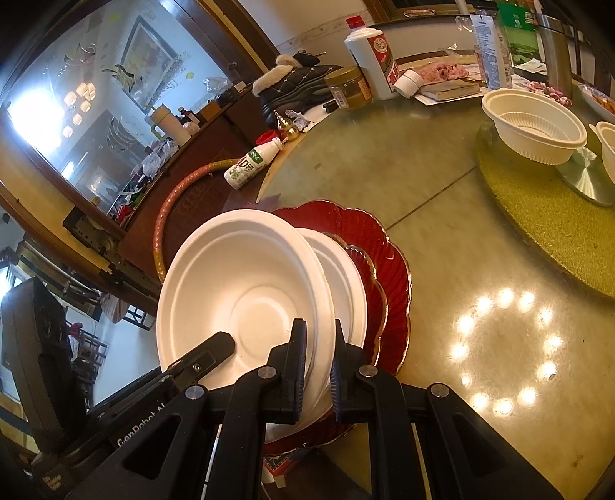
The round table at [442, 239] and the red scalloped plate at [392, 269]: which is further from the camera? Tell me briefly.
The round table.
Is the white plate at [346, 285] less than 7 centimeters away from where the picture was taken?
Nope
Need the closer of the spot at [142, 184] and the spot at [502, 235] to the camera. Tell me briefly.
It's the spot at [502, 235].
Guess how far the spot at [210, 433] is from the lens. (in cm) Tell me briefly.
It's roughly 6.0 centimeters from the lens.
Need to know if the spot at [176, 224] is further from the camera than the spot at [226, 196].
Nope
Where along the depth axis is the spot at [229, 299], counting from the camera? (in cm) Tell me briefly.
It's roughly 16.6 centimeters from the lens.
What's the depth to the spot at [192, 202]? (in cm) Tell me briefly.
I'd say 99.1 centimeters.
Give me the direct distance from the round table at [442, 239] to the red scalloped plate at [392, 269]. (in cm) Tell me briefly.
Approximately 11.4 centimeters.
